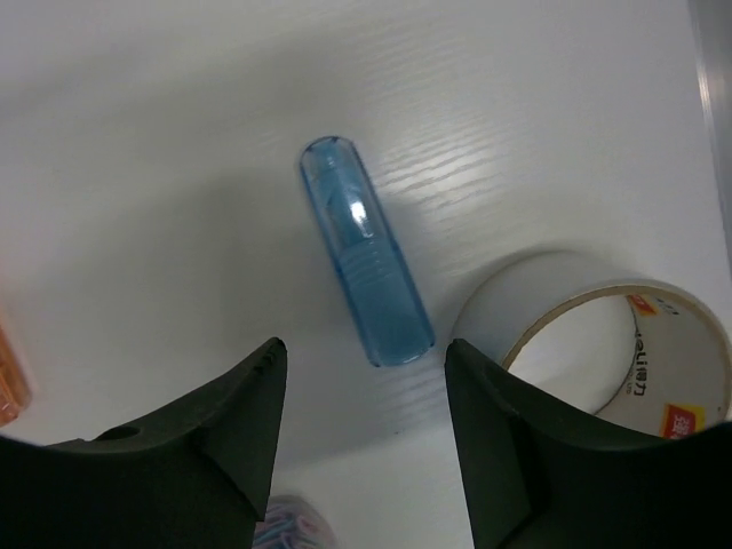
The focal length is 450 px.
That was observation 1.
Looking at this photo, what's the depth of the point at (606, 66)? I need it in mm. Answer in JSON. {"value_mm": 157}
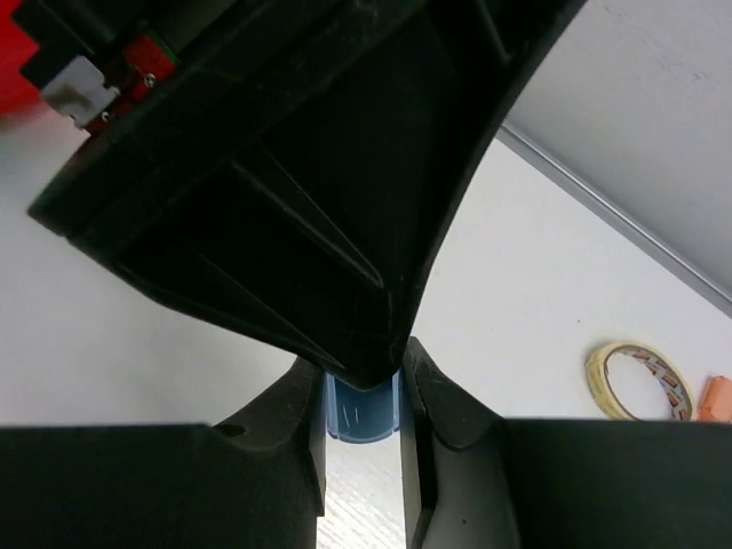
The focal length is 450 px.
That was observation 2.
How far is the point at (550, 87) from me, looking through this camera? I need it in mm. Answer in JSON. {"value_mm": 472}
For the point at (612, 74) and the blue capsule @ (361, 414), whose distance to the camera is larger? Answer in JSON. {"value": "point at (612, 74)"}
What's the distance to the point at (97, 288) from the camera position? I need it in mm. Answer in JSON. {"value_mm": 320}
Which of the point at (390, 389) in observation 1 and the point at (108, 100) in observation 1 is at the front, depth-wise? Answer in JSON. {"value": "point at (108, 100) in observation 1"}
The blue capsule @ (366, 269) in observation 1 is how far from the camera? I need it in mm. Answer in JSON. {"value_mm": 165}
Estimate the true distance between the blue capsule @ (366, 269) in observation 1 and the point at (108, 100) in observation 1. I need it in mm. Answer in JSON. {"value_mm": 103}
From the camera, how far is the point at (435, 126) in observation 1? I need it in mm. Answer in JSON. {"value_mm": 158}
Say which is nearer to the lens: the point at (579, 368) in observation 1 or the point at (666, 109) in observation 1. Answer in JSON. {"value": "point at (666, 109) in observation 1"}
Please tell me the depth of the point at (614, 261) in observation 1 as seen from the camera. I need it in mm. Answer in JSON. {"value_mm": 176}
